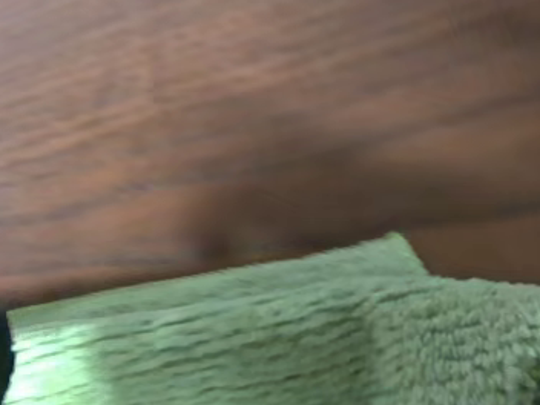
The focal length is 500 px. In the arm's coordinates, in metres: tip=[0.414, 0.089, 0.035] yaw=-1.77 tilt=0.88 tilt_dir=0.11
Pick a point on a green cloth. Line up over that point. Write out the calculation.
Green cloth: pixel (332, 349)
Where the gripper would land: (293, 358)
Error right in the picture ≈ 0.010 m
Error up in the picture ≈ 0.002 m
Picture right, in the arm's axes = (cos(yaw), sin(yaw)) = (cos(-1.77), sin(-1.77)) = (-0.198, -0.980)
Picture up, in the arm's axes = (-sin(yaw), cos(yaw)) = (0.980, -0.198)
Move = error right × picture right + error up × picture up = 0.010 × (-0.198, -0.980) + 0.002 × (0.980, -0.198) = (0.000, -0.010) m
Goal = tip + move = (0.414, 0.089) + (0.000, -0.010) = (0.414, 0.079) m
Distance to move = √(0.000² + (-0.010)²) = 0.010 m
Already lined up (within 0.02 m)? 0.010 < 0.02, so yes
